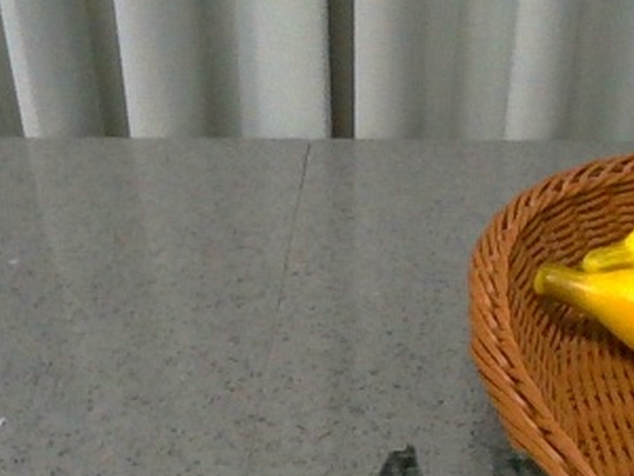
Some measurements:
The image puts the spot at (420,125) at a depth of 26 inches.
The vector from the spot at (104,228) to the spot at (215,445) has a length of 9 inches.
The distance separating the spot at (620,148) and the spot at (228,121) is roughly 12 inches.
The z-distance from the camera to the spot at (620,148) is 25 inches.
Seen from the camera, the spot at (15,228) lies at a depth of 21 inches.
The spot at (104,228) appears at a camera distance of 20 inches.
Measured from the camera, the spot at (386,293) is 17 inches away.
